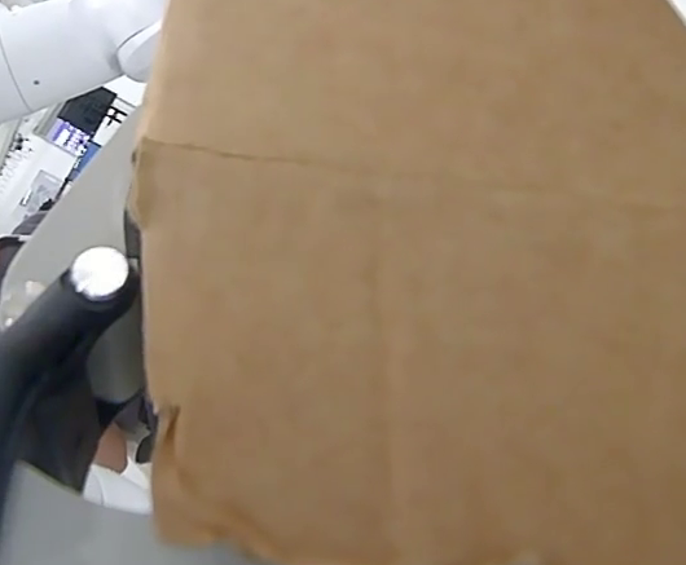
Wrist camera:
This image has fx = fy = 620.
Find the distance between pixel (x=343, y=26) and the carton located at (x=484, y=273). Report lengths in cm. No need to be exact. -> 4 centimeters
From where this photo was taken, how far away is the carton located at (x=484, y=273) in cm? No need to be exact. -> 7 centimeters
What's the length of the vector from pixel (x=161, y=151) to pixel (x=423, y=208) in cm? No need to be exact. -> 3 centimeters
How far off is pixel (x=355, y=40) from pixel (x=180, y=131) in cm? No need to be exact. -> 3 centimeters
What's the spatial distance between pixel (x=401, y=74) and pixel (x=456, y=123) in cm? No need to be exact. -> 1 centimeter
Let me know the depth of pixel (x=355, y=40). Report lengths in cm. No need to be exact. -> 8 centimeters
